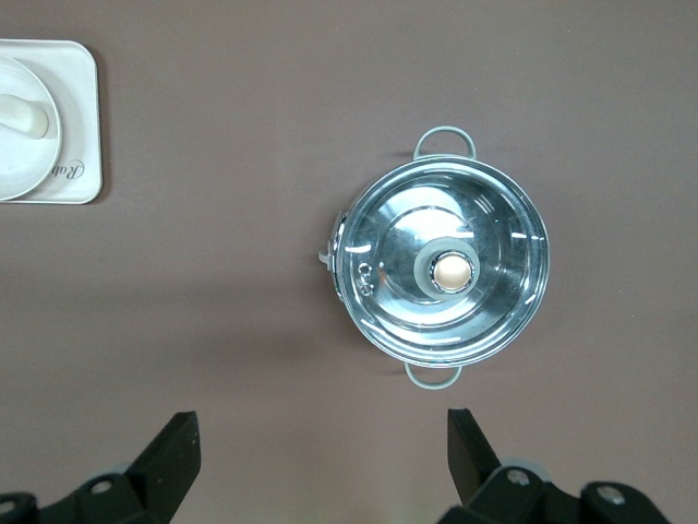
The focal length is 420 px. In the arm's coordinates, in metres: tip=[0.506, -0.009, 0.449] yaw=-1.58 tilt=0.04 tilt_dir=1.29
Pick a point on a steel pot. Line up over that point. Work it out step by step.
Steel pot: pixel (442, 272)
Where the gripper would land: (350, 285)
Error right in the image ~ 0.095 m
Error up in the image ~ 0.022 m
Image right, in the arm's axes = (cos(yaw), sin(yaw)) = (cos(-1.58), sin(-1.58)) = (-0.009, -1.000)
Image up, in the arm's axes = (-sin(yaw), cos(yaw)) = (1.000, -0.009)
Move = error right * image right + error up * image up = 0.095 * (-0.009, -1.000) + 0.022 * (1.000, -0.009) = (0.021, -0.095) m
New position = tip + move = (0.506, -0.009) + (0.021, -0.095) = (0.527, -0.104) m
Distance to move = sqrt(0.021**2 + (-0.095)**2) = 0.097 m
Already lined up (within 0.02 m)? 0.097 >= 0.02, so no
